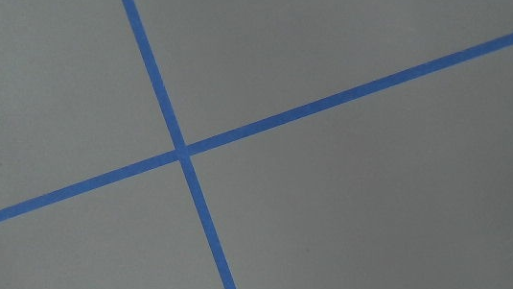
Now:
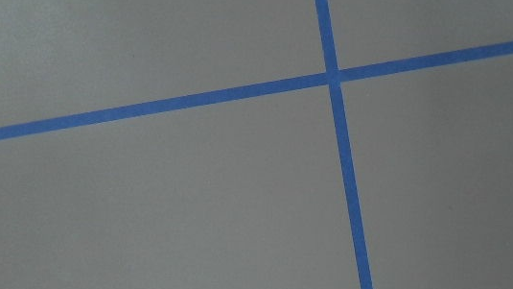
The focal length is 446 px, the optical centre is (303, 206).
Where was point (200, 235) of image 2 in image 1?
out of view
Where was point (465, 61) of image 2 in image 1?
[297, 119]
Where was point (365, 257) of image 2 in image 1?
out of view
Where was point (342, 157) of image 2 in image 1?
[204, 222]
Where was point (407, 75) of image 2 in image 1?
[247, 140]
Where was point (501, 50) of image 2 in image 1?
[328, 104]
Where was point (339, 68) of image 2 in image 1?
[187, 144]
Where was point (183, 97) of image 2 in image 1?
[51, 193]
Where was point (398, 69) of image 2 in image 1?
[239, 136]
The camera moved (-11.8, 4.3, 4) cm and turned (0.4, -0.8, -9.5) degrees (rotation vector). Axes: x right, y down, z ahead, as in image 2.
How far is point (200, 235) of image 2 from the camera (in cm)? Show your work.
Match in image 1: out of view, so can't triangulate
Depth by eye ≈ 37.0 cm
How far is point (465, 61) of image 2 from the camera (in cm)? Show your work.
Match in image 1: (297, 119)
Lens distortion: small
With the camera's turn undone = (297, 119) rotated by (-0.4, 0.8, 9.5) degrees = (317, 123)
Shift in x = 317 - 465 = -148 px
Pixels from centre = 317 - 303 = 14 px
Depth = (focal length * move right - pixels from centre * move ahead) / shift = (446 * (-11.8) - 14 * 4) / (-148) = (-5262.8 - 56) / (-148) = -5318.8 / (-148) = 35.9 cm
